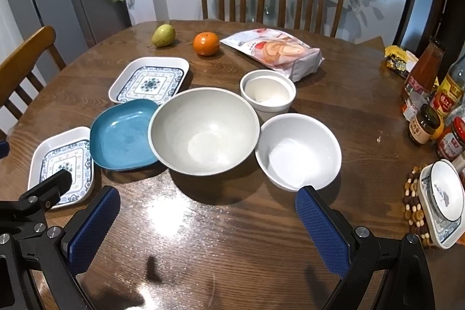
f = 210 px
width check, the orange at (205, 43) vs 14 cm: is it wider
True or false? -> false
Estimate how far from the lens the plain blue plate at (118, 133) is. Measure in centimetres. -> Close to 33.0 cm.
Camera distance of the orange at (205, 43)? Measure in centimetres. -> That's 43.9 cm.
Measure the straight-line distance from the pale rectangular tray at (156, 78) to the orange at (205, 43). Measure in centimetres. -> Around 13.3 cm, point to point.
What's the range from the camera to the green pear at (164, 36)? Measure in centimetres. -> The depth is 48.9 cm.
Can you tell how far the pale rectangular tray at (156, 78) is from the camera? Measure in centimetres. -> It's roughly 42.6 cm from the lens.
